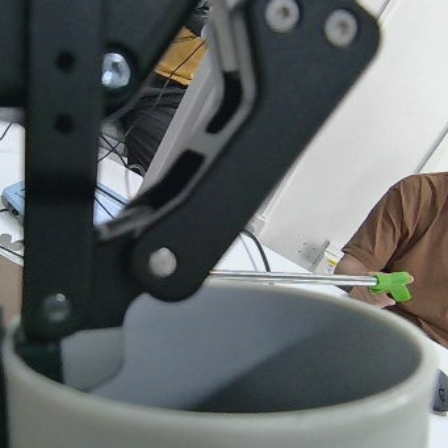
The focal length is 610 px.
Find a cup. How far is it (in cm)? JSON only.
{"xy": [289, 421], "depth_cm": 8.8}
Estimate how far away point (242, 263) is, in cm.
116.2
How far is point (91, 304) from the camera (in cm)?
10.3
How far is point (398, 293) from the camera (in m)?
1.193
